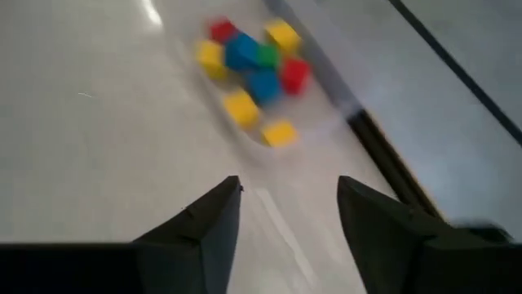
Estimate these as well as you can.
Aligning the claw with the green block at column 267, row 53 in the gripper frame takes 0 cm to the left and 5 cm up.
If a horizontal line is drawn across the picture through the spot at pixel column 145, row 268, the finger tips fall above it.
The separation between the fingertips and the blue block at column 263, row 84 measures 21 cm.
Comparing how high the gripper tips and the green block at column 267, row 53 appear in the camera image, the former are lower.
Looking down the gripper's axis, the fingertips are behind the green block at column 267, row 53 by 23 cm.
